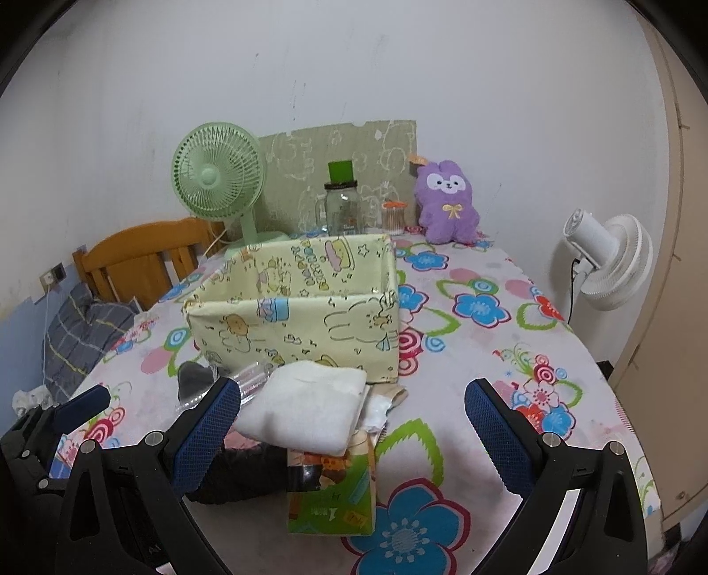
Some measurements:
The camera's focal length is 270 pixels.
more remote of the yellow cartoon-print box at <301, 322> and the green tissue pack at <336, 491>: The yellow cartoon-print box
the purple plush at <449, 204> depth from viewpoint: 52.2cm
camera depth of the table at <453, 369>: 25.2cm
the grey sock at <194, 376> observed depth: 20.8cm
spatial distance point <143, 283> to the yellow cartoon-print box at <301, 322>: 97.3cm
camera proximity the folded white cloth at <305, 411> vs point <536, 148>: The folded white cloth at <305, 411>
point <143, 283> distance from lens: 81.8cm
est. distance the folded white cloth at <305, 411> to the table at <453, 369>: 16.0cm
